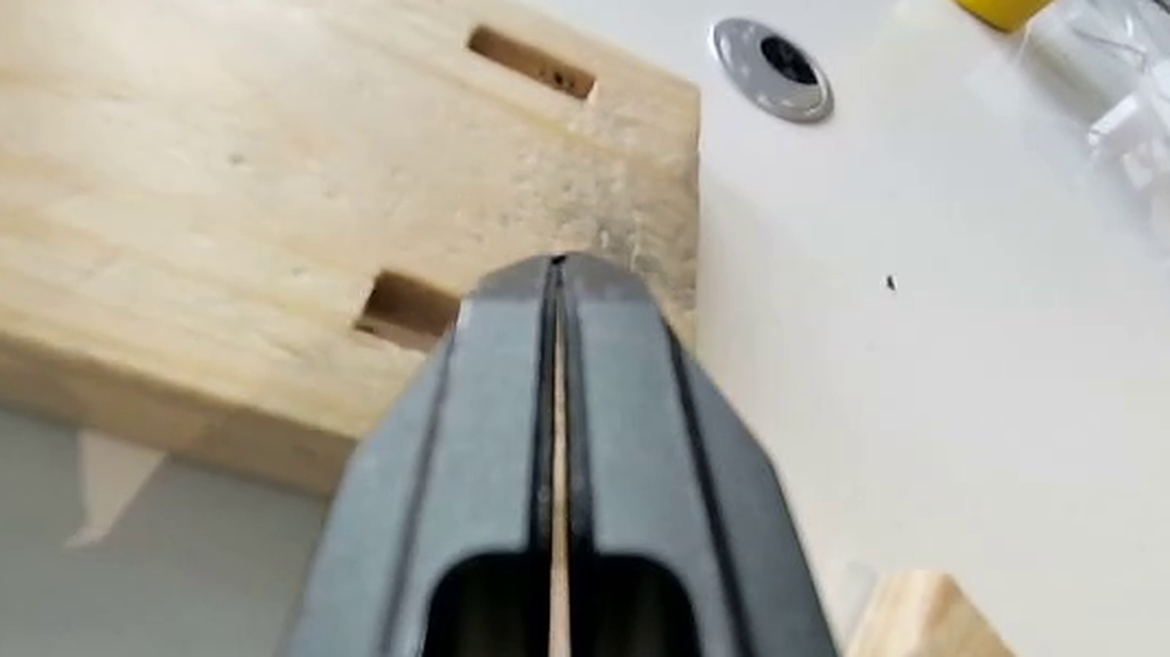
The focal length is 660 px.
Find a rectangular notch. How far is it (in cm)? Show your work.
Location: (490, 44)
Opposite edges: (472, 36), (592, 88)
Size in the image = √((592 − 472)² + (88 − 36)²) = 131 px
Physical size ≈ 3.3 cm
Depth = focal length × physical size / size in the image = 660 × 3.3 / 131 = 16.6 cm
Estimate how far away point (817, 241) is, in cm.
21.5
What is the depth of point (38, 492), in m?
0.099
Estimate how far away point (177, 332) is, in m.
0.098
